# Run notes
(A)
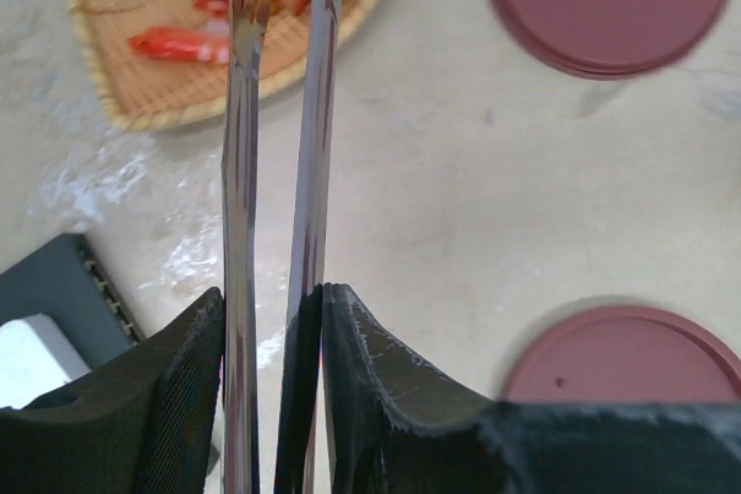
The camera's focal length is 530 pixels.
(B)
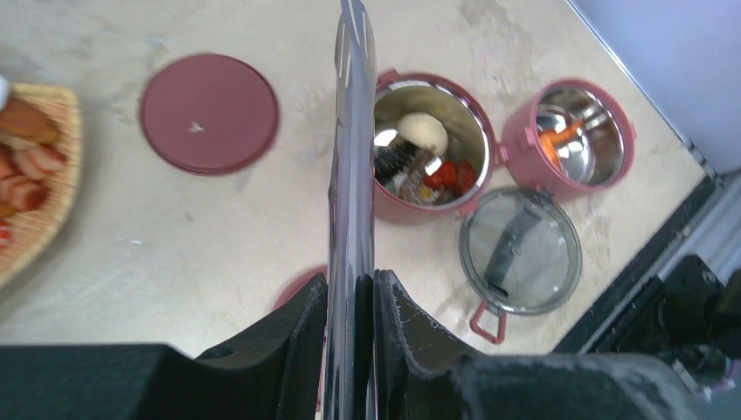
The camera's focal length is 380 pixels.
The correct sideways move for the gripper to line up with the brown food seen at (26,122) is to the left.
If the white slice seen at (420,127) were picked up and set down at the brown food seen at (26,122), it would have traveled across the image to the left.
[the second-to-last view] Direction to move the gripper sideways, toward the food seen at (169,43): left.
